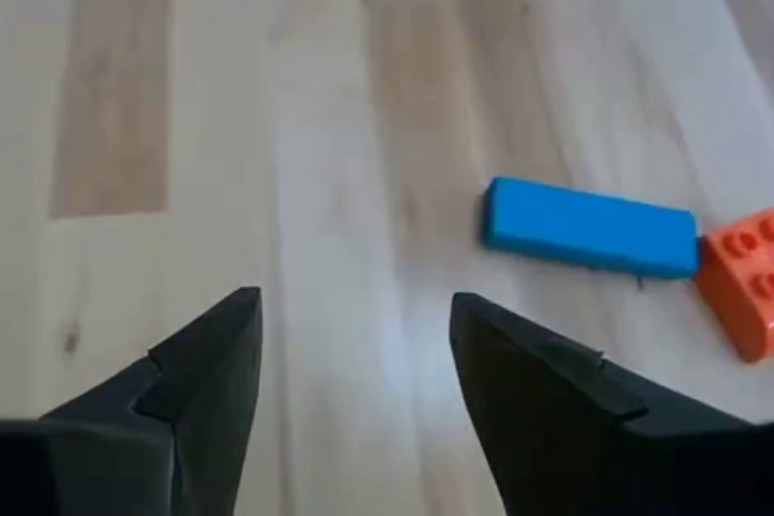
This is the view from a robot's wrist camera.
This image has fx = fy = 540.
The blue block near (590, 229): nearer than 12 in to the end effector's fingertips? yes
